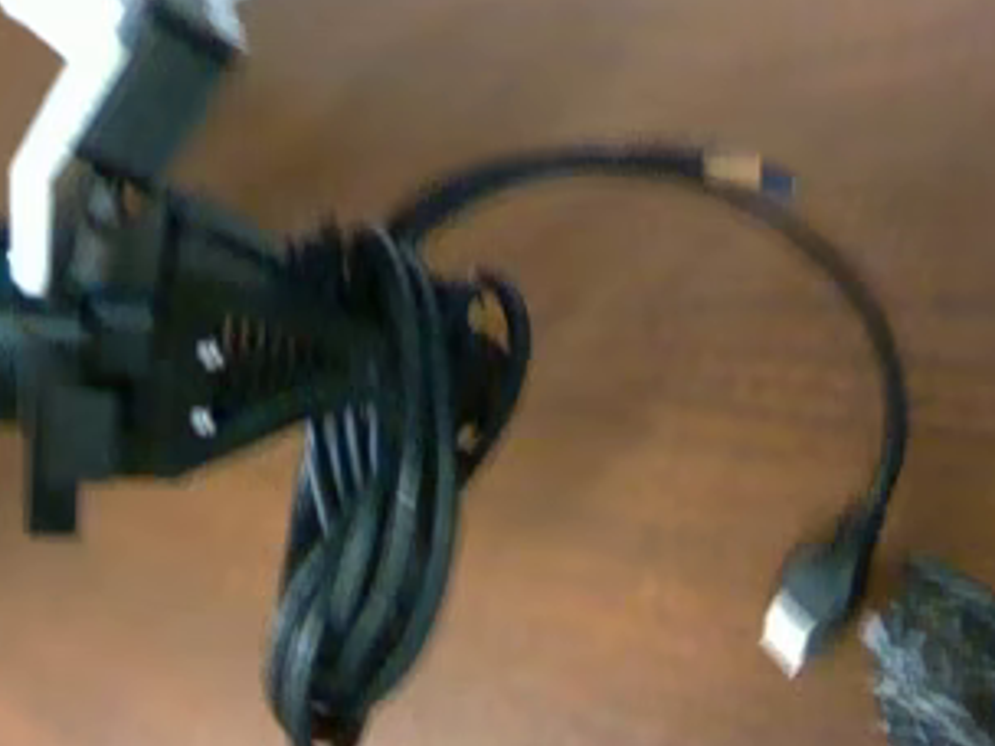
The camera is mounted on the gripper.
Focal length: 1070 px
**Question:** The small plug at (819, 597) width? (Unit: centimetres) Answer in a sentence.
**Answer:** The width across the small plug at (819, 597) works out to 2.3 centimetres.

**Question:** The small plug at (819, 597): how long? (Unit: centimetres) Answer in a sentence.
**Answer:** From one end to the other, the small plug at (819, 597) is roughly 5.2 centimetres.

